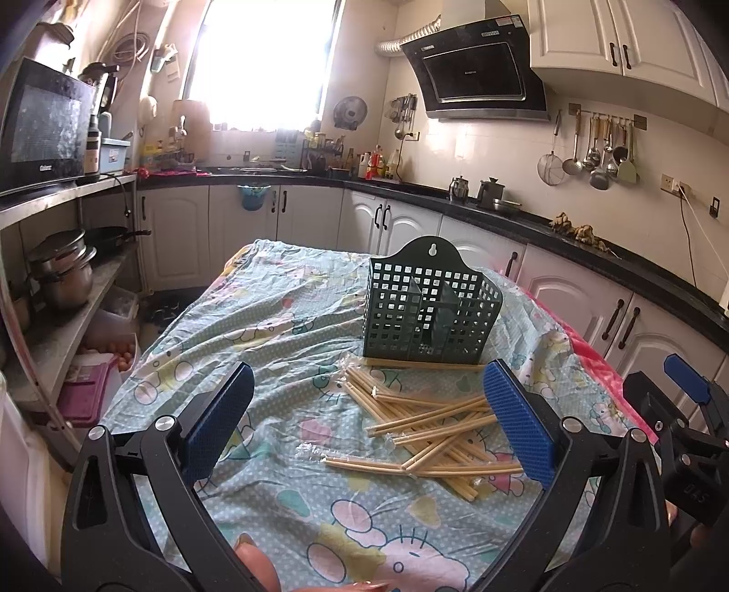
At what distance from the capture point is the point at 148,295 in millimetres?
1240

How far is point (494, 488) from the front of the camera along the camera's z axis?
7.75 inches

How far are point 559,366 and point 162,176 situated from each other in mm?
1716

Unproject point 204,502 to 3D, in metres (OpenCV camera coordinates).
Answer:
(-0.129, 0.172, 0.150)

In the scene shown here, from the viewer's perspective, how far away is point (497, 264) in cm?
90.2

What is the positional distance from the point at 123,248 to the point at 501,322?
4.894ft

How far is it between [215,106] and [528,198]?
213.7 cm

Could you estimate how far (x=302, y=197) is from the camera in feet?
5.199

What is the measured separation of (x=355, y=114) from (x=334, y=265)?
6.283ft

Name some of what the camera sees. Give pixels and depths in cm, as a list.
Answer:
- light blue cartoon-print cloth [255, 346]: 35.9 cm
- dark green perforated utensil basket [428, 310]: 36.4 cm

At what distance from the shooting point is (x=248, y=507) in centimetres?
15.9

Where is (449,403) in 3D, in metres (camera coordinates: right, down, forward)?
(0.101, 0.134, 0.303)

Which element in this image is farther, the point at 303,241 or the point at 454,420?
the point at 303,241

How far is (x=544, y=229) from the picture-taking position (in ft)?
3.038

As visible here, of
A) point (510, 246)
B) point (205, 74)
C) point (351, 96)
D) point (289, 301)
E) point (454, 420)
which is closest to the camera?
point (454, 420)

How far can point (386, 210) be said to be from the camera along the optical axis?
4.571 feet

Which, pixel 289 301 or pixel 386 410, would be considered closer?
pixel 386 410

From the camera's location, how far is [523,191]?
125.5cm
